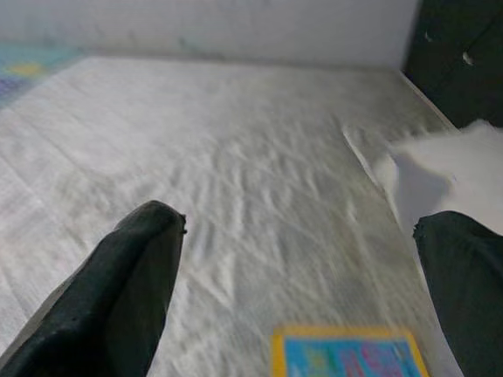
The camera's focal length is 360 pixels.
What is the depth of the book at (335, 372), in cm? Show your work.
Real size ≈ 18.6 cm
Opposite edges: (272, 372), (427, 372)
Size in the image = 427 - 272 = 155 px
Distance from the camera = focal length × real size / size in the image = 360 × 18.6 / 155 = 43.2 cm
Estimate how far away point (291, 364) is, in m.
0.42
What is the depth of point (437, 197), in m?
0.51
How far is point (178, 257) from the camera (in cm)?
10.0
